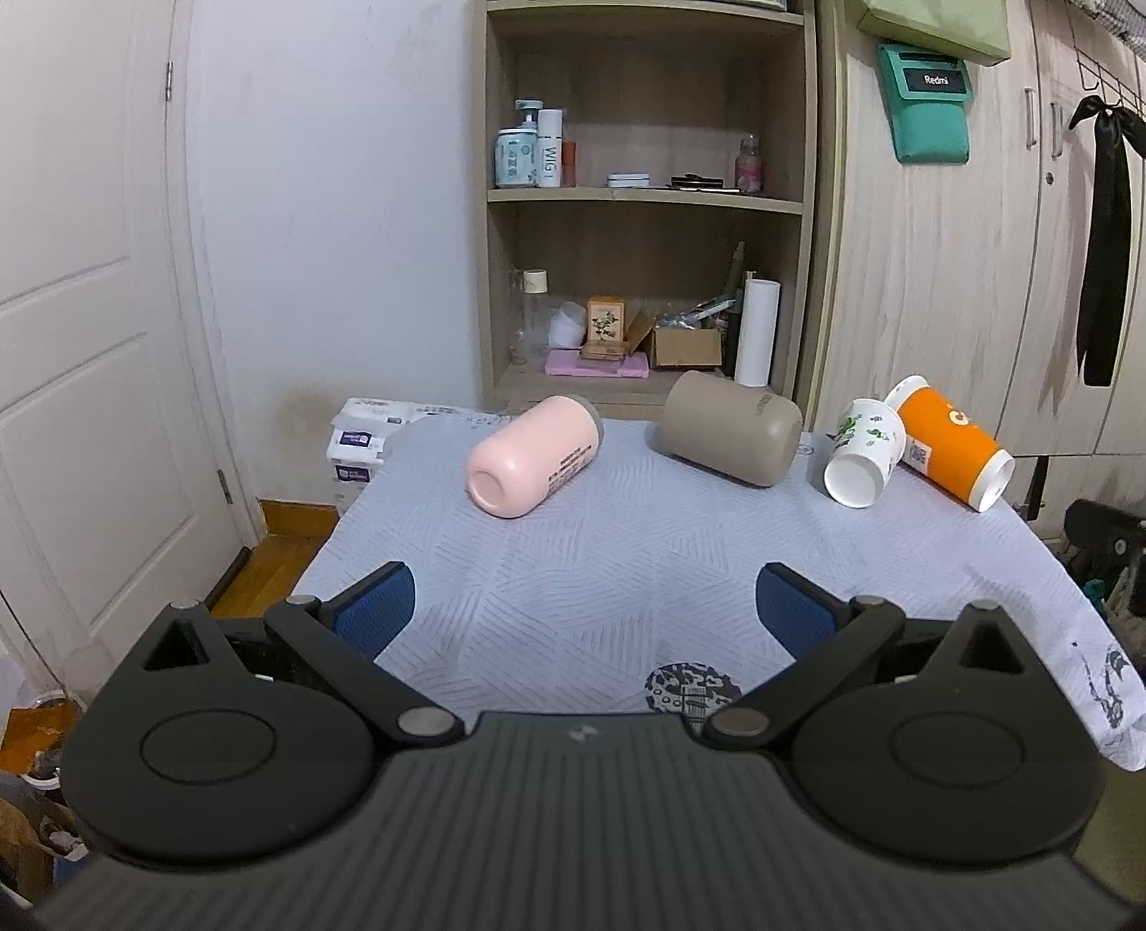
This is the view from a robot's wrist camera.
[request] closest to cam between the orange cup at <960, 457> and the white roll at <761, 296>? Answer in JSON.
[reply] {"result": "orange cup"}
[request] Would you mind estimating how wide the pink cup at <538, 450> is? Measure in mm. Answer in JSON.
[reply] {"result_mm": 58}
